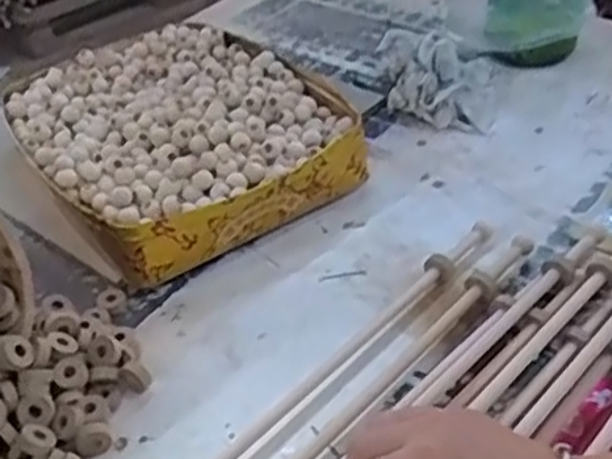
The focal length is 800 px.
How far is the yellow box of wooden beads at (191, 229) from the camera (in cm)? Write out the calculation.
Opposite edges: (53, 202), (365, 132)
Actual size ≈ 33.2 cm
Apparent size = √((365 − 53)² + (202 − 132)²) = 320 px
Depth = focal length × actual size / apparent size = 800 × 33.2 / 320 = 83.0 cm
